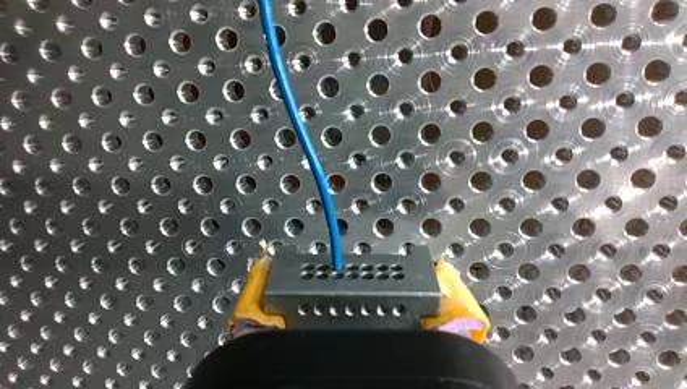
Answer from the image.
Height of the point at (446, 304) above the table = 0.092 m
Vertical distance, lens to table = 0.198 m
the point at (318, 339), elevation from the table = 0.128 m
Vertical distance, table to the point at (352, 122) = 0.000 m
